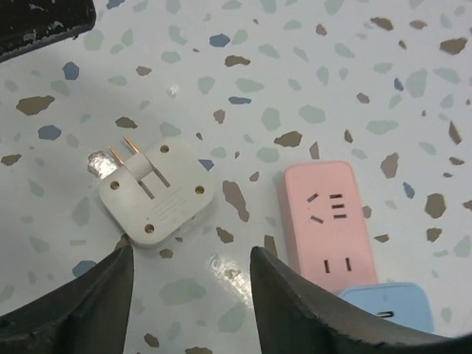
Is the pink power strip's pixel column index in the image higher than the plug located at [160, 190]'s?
yes
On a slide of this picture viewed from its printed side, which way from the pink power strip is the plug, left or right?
left
